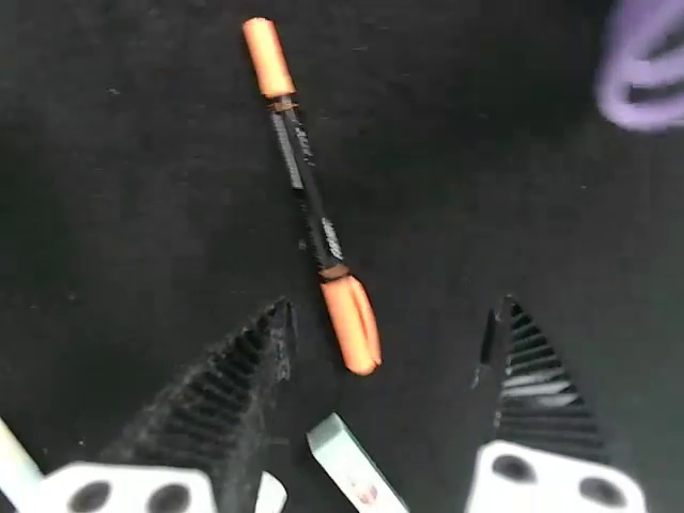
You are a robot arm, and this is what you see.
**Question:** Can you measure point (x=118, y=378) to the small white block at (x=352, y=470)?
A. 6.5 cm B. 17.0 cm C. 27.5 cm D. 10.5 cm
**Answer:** D

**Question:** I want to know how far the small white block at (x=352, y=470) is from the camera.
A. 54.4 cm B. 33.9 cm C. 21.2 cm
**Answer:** C

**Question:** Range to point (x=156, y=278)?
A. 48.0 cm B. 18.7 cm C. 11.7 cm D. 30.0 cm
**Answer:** B

